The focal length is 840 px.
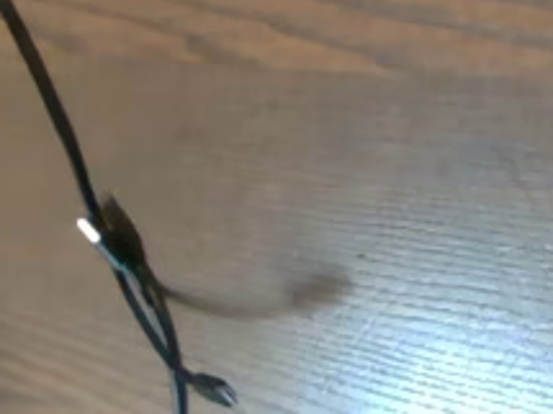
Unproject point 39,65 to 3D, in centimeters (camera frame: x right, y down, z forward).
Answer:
(-12.1, -7.3, 42.5)

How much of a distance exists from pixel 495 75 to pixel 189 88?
0.464ft

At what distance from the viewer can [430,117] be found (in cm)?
33.2

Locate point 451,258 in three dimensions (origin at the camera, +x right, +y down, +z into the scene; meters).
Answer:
(0.070, 0.020, 0.336)

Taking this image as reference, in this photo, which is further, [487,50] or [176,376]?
[176,376]

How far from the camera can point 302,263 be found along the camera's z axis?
36.8 cm

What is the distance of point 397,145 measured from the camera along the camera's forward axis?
0.340 m

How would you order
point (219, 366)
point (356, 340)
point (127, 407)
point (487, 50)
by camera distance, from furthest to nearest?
point (127, 407)
point (219, 366)
point (356, 340)
point (487, 50)

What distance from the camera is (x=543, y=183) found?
0.315 metres

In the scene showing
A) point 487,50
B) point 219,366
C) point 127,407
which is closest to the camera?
point 487,50

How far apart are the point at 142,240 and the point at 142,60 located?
86mm

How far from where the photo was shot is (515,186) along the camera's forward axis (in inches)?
12.60

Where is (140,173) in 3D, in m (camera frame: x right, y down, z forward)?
(-0.065, -0.017, 0.403)

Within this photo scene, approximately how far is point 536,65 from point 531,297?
3.47 inches

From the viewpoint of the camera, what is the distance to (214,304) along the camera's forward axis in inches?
15.41

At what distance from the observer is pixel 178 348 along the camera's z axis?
40.4 centimetres

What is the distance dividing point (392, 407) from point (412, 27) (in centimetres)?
15.7

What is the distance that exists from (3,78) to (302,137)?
0.177 metres

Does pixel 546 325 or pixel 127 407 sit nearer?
pixel 546 325

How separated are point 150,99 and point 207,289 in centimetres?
9.3

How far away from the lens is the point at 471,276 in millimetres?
333

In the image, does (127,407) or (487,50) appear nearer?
(487,50)

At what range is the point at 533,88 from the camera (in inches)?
12.28
